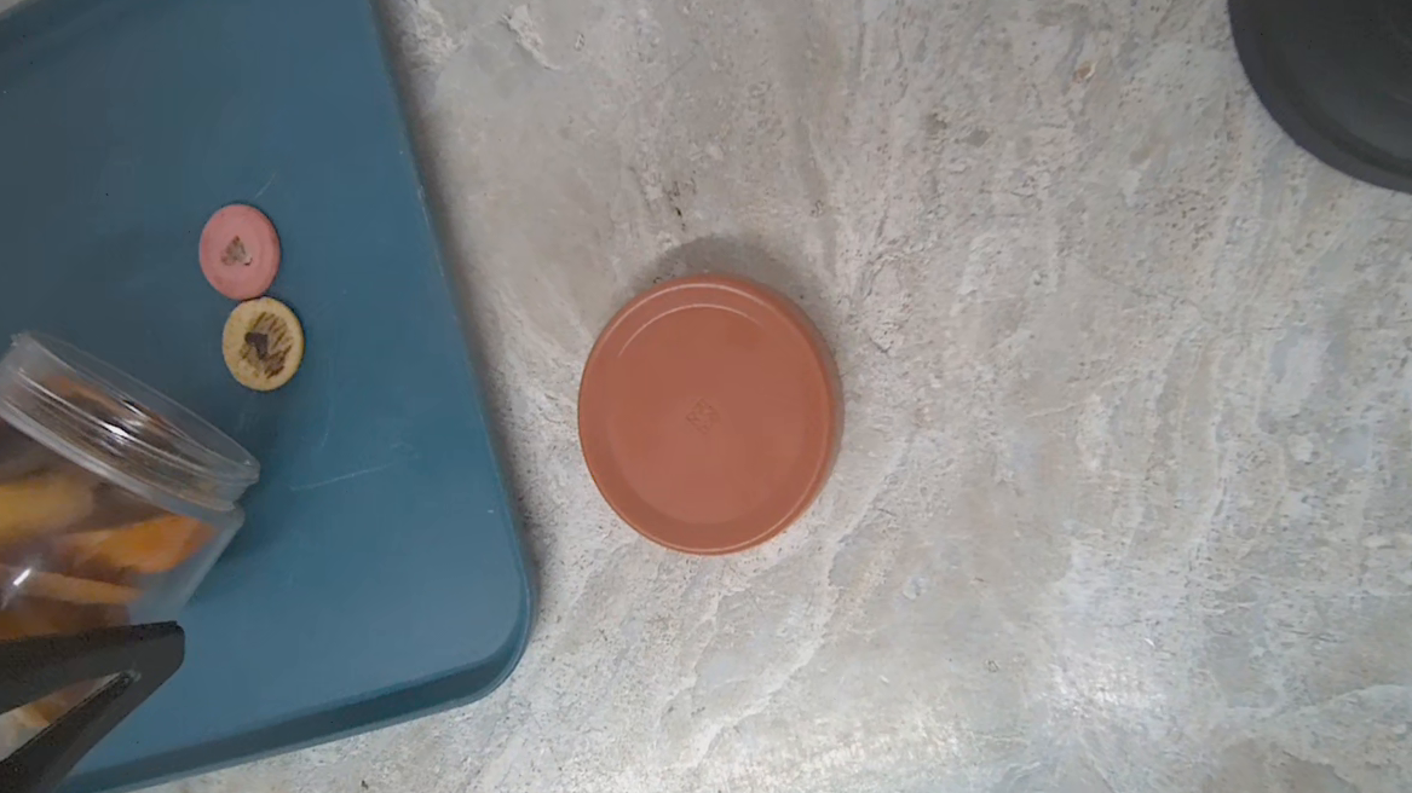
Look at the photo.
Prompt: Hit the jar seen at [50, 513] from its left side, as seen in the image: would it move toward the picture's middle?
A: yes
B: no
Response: A

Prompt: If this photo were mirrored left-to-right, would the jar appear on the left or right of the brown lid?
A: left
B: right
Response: B

